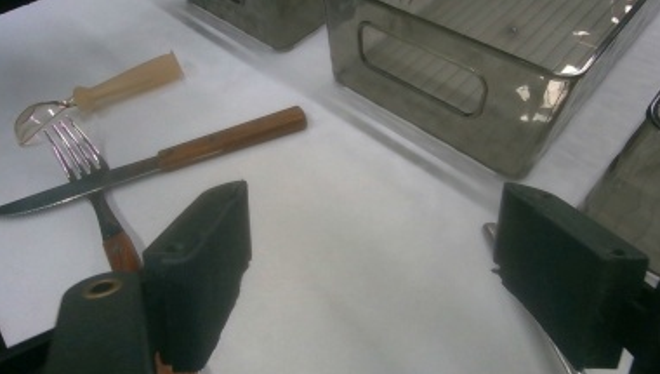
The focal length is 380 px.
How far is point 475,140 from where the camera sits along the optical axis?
0.21m

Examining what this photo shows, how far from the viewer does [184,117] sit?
0.27m

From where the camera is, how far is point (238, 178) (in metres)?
0.24

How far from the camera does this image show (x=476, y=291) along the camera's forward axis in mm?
182

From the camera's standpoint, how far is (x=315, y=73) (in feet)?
0.94

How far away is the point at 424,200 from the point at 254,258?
0.326ft

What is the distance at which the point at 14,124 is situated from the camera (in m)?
0.28

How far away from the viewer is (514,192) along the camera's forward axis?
0.09 m

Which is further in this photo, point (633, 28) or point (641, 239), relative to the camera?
point (633, 28)

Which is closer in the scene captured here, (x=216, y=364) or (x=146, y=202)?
(x=216, y=364)

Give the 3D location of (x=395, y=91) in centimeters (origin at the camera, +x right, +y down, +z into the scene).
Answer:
(4.1, -6.0, 23.5)

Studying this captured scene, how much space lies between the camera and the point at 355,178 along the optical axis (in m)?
0.23

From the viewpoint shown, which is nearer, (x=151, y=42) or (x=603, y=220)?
(x=603, y=220)

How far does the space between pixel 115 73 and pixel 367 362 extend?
0.968ft

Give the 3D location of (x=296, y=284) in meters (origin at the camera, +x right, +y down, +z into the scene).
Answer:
(-0.017, 0.049, 0.193)

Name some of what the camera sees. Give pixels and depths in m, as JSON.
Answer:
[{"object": "knife", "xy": [145, 169], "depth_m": 0.240}]

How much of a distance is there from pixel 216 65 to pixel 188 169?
107 mm

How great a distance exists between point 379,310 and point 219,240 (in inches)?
4.90
